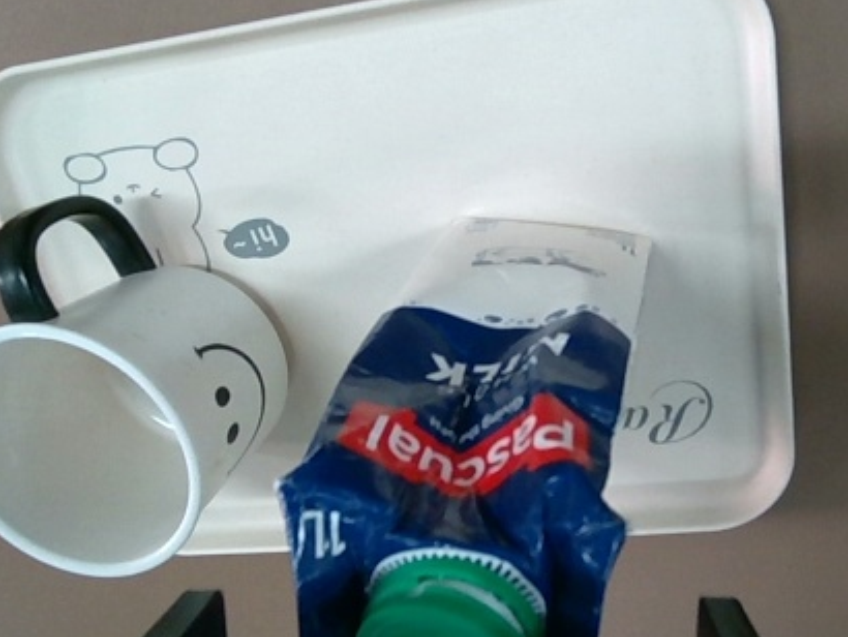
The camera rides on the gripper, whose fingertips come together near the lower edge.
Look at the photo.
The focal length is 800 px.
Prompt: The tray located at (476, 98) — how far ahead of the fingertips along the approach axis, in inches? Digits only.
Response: 5.5

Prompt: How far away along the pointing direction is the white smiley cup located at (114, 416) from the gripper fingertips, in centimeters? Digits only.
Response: 17.5

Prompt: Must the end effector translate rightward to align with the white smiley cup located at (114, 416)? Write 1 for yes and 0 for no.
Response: 0

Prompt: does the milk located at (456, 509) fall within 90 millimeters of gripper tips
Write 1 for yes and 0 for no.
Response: 1

